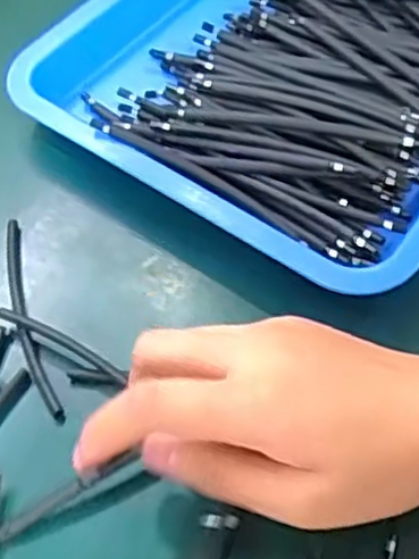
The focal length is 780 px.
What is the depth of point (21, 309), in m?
0.379
